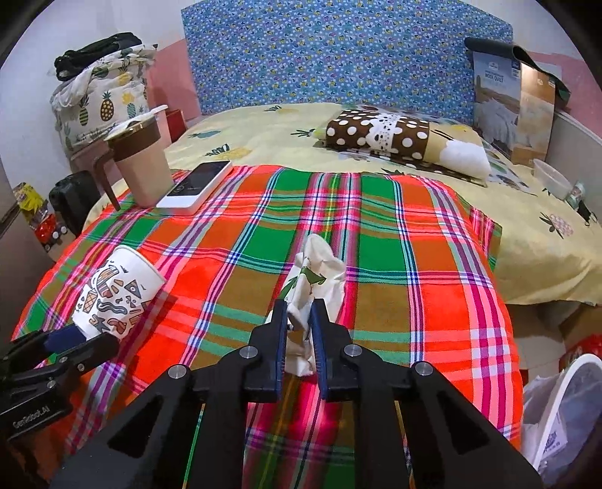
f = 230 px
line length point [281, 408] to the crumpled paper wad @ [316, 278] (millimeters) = 85
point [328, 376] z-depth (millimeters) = 70
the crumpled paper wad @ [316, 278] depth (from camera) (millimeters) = 135
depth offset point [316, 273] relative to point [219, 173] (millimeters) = -194
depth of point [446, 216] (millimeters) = 230
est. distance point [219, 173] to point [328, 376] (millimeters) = 333
